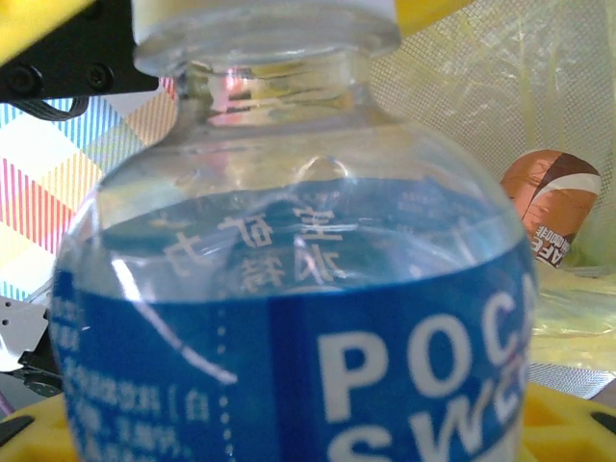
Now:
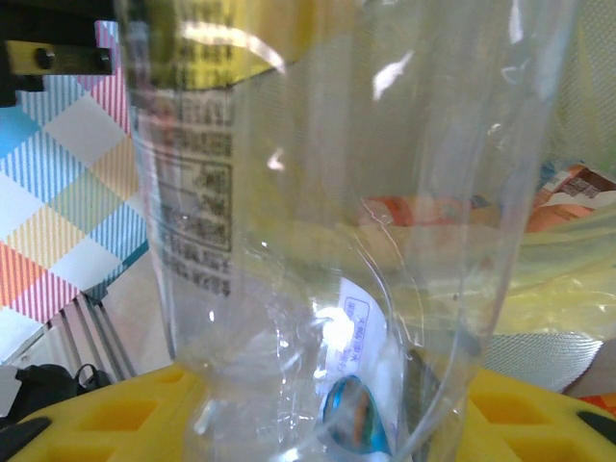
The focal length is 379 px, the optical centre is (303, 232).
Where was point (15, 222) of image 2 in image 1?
[50, 164]
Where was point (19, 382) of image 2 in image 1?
[46, 322]
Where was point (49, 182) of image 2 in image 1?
[85, 128]
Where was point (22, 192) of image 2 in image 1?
[59, 136]
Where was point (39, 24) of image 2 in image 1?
moved
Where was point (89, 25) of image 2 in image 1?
moved
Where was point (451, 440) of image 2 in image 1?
on the gripper
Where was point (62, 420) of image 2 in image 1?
on the gripper
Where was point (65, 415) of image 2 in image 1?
on the gripper
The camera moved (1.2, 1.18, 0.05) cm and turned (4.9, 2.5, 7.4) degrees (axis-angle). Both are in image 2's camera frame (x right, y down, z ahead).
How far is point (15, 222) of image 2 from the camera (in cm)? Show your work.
In image 1: (50, 164)
Lens distortion: small
Corrected for the turn = (50, 164) rotated by (-4.9, -2.5, -7.4) degrees = (23, 230)
Disparity in x = 23 - 15 = 8 px, too small to triangulate
Estimated depth ≈ 59.5 cm
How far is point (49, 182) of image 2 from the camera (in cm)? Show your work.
In image 1: (85, 128)
Lens distortion: small
Corrected for the turn = (85, 128) rotated by (-4.9, -2.5, -7.4) degrees = (57, 190)
Disparity in x = 57 - 49 = 8 px, too small to triangulate
Estimated depth ≈ 60.3 cm
